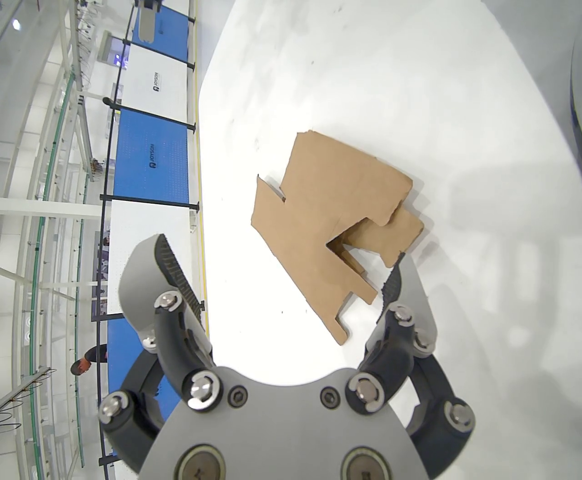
**Question:** The carton at pixel (332, 213) — depth?
A) 198 millimetres
B) 80 millimetres
C) 126 millimetres
**Answer:** A)

**Question:** Report the point-to-point distance between the spot at pixel (282, 262) and the carton at pixel (332, 213).
A) 200 millimetres
B) 49 millimetres
C) 99 millimetres
**Answer:** C)

**Question:** Please give distance of the spot at pixel (492, 438) from the spot at pixel (288, 74).
A) 401 millimetres
B) 584 millimetres
C) 275 millimetres
**Answer:** A)

**Question:** Relative to the camera, is the spot at pixel (133, 167) nearer than the spot at pixel (344, 242)?
A) No
B) Yes
**Answer:** A)

**Question:** Distance from camera to the spot at pixel (294, 328): does it exceed 400 millimetres?
A) Yes
B) No
**Answer:** B)

**Question:** Tell me which of the spot at pixel (282, 262) and the spot at pixel (104, 262) sits nearer to the lens.
A) the spot at pixel (104, 262)
B) the spot at pixel (282, 262)
**Answer:** B)

